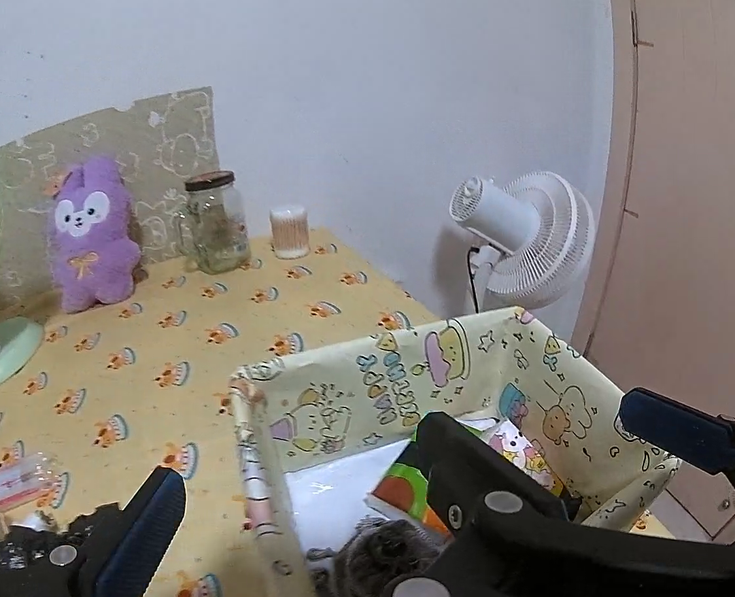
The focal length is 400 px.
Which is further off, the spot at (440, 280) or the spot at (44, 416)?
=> spot at (440, 280)
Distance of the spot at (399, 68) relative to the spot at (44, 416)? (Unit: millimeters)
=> 769
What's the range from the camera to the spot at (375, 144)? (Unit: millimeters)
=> 723
